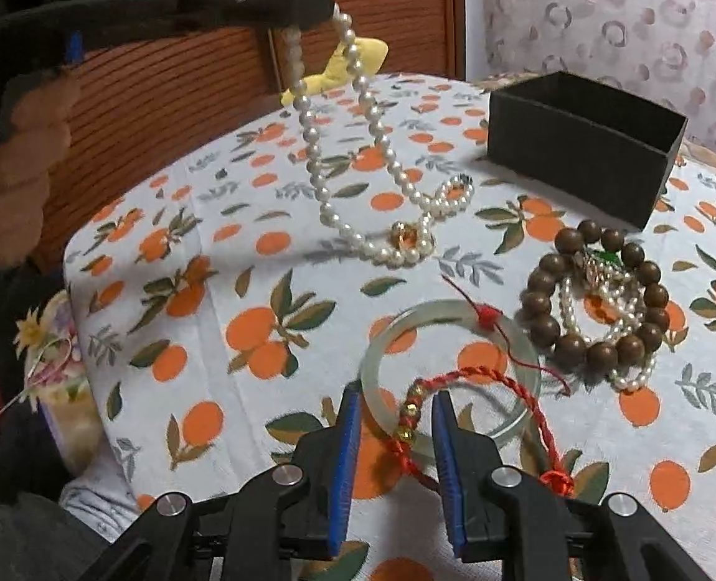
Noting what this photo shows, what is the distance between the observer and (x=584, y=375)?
139 mm

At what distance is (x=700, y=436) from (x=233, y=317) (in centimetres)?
23.0

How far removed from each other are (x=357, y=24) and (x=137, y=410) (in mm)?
1078

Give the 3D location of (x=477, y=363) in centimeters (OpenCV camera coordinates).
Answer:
(5.0, 3.0, 15.2)

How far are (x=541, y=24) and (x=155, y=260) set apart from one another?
2.276 metres

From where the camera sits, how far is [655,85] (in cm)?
130.0

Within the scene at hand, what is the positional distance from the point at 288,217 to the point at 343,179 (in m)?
0.054

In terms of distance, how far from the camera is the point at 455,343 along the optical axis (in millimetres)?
161

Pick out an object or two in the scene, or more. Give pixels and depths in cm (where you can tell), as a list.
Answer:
- red braided cord bracelet (461, 387)
- orange-print cloth (710, 450): 9.8 cm
- brown wooden bead bracelet (592, 294)
- necklace (362, 157)

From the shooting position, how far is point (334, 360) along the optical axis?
0.165 meters

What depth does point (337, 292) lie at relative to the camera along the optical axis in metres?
0.193

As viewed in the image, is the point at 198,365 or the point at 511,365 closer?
the point at 511,365

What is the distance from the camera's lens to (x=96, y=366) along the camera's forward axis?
7.09 inches

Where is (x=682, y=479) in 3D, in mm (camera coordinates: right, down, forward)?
(125, 74, 95)

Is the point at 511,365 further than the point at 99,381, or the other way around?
the point at 99,381

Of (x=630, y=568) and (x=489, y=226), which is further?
(x=489, y=226)

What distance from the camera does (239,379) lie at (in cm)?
16.3

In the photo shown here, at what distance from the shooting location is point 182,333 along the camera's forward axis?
0.618 ft
